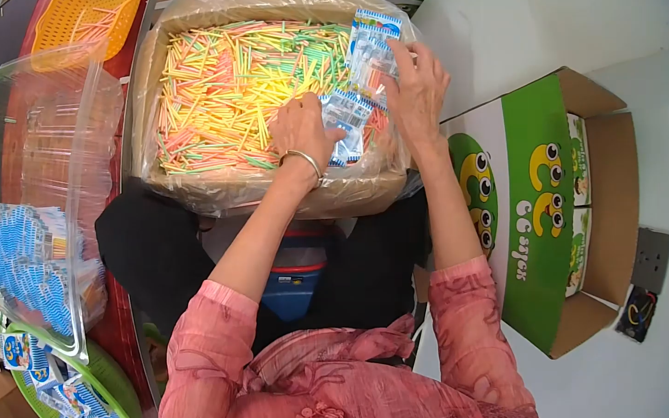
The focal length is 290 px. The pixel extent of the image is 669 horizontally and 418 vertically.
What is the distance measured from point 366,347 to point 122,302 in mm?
410

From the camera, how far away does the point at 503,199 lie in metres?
0.33

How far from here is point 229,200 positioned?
0.38 m

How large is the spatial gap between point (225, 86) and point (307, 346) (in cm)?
42.3

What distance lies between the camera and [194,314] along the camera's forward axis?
0.26 meters

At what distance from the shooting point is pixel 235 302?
0.907 ft

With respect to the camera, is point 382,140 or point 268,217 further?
point 382,140

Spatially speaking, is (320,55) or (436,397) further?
(320,55)

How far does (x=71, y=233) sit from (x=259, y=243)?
24.4cm

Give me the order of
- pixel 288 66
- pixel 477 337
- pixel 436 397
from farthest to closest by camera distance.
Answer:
pixel 288 66 → pixel 477 337 → pixel 436 397

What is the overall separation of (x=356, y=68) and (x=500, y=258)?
35.4 centimetres

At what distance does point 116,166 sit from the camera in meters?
0.35

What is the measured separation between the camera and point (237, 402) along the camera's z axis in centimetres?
24.4

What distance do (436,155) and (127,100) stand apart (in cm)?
45.4

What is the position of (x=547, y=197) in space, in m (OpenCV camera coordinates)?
(0.235, -0.012, 0.250)

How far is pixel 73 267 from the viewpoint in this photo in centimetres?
24.0

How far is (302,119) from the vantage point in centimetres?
35.3

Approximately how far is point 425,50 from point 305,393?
449mm

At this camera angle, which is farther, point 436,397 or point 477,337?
point 477,337

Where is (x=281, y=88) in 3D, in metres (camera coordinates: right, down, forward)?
(-0.083, -0.197, 0.433)

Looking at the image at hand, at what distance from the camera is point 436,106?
1.125 feet

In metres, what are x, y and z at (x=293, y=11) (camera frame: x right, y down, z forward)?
(-0.053, -0.307, 0.363)

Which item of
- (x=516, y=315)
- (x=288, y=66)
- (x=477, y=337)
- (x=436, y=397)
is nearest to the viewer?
(x=436, y=397)
